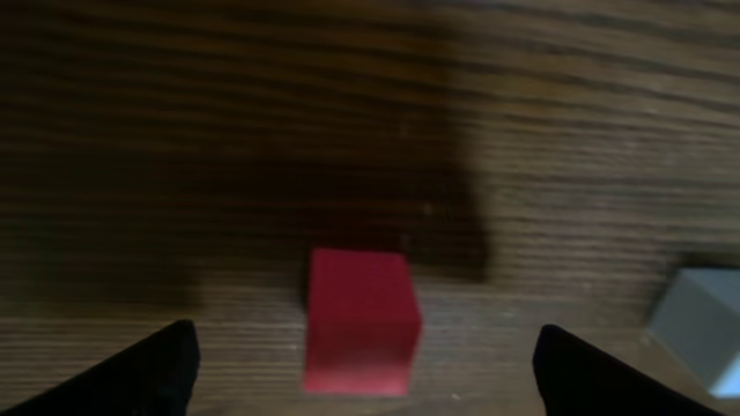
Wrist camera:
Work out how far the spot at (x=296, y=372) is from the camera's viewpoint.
12.5 centimetres

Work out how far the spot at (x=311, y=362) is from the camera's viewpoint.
8.5 centimetres

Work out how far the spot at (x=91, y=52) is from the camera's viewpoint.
7.8 centimetres

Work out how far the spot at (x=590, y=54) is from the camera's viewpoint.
8.6 centimetres

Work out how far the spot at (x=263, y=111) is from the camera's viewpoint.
8.6 centimetres

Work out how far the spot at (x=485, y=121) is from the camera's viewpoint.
9.1 centimetres

